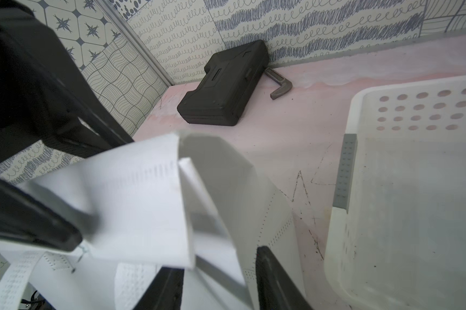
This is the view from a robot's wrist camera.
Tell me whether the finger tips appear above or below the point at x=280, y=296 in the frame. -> In the frame, the finger tips are above the point at x=280, y=296.
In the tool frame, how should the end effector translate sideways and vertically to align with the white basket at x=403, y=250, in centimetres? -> Go 19.1 centimetres right and 8.0 centimetres down.
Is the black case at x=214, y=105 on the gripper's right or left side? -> Left!
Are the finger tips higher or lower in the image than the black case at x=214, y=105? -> In the image, the finger tips appear lower than the black case at x=214, y=105.
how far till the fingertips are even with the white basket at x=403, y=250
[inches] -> Approx. 2.5 inches.
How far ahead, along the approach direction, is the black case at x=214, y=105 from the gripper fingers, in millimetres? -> Around 351 millimetres to go.
